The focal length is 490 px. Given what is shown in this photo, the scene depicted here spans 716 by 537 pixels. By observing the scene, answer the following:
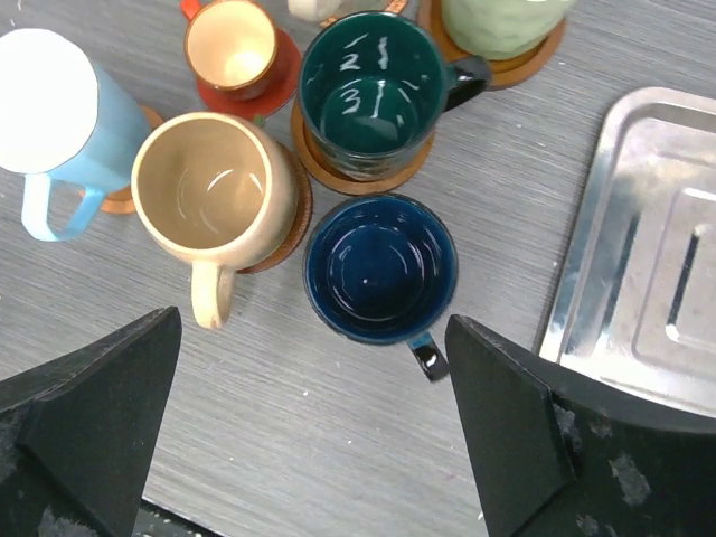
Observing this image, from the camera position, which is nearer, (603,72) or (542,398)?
(542,398)

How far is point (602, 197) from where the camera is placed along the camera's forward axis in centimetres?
37.1

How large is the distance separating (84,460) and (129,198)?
1.059 feet

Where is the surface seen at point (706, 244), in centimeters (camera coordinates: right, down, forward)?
(25.4, -1.8, 37.4)

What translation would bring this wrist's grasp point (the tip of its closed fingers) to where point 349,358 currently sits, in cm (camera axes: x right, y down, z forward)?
(0.8, 5.2, 22.3)

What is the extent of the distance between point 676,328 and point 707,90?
179 millimetres

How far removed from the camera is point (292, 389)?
37.1 cm

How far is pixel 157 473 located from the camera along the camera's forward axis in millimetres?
368

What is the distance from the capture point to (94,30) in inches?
14.98

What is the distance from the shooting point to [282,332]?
0.372 metres

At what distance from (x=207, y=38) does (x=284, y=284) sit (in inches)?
7.21

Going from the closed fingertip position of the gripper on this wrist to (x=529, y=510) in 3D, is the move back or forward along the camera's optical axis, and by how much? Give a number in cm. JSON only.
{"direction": "back", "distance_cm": 5.4}

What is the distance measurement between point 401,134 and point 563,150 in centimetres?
12.4

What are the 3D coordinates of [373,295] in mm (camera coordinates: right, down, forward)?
(9, 19, 336)

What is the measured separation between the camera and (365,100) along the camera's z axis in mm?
355

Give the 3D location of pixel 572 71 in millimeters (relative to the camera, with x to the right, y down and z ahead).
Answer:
(162, -150, 381)

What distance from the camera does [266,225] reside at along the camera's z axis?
0.935 ft

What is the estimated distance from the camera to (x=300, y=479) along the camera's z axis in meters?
0.368

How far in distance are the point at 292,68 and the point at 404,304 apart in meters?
0.203

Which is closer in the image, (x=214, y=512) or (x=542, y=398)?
(x=542, y=398)

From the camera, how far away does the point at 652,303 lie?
1.219 ft

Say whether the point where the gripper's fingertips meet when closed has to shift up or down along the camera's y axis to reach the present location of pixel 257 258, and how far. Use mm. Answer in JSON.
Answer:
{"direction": "up", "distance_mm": 23}

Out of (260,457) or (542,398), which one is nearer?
(542,398)

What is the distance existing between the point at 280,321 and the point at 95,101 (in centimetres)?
19.7

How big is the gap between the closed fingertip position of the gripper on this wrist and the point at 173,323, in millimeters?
42
